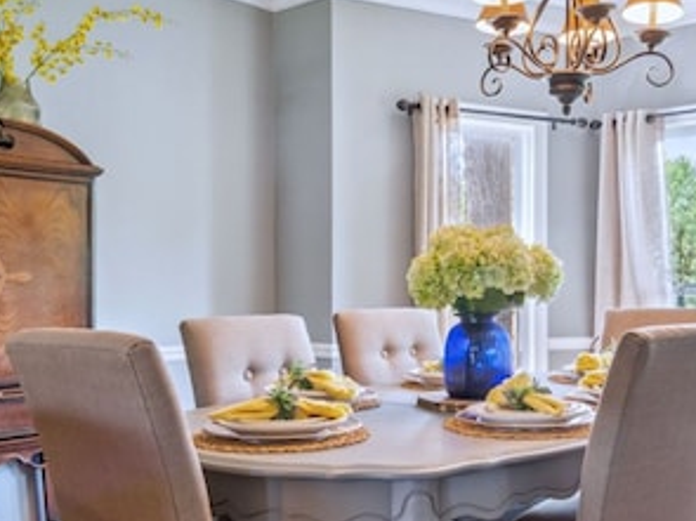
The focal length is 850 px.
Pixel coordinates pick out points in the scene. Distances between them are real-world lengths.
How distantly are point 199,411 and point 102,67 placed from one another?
2087 mm

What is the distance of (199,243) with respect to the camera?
4.18 meters

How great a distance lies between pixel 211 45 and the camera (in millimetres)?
4295

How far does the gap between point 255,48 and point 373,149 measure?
0.80 m

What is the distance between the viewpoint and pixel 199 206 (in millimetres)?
4194

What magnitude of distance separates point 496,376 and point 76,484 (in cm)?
114

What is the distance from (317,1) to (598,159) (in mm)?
1798

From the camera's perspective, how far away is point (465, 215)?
4610mm

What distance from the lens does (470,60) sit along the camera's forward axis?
4.64 metres

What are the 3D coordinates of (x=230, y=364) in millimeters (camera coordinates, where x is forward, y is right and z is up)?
(2689, -360, -325)

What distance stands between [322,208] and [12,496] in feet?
6.11

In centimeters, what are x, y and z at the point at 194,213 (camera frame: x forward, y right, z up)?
(417, -72, 22)

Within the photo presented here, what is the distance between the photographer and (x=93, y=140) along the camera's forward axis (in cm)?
383

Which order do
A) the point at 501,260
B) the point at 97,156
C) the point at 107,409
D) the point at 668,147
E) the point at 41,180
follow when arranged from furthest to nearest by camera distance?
the point at 668,147 → the point at 97,156 → the point at 41,180 → the point at 501,260 → the point at 107,409

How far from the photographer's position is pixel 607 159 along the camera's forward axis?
4597 mm

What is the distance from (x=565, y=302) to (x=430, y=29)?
1676 millimetres

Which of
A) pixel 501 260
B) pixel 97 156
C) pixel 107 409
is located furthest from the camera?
pixel 97 156

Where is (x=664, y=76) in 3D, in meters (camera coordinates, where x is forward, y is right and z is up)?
(4.65, 1.77, 1.03)

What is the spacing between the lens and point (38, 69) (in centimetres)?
355

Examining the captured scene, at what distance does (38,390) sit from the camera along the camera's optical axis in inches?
64.6

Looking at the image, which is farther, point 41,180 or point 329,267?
point 329,267

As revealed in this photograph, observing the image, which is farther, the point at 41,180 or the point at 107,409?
the point at 41,180

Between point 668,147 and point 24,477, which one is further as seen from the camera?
point 668,147
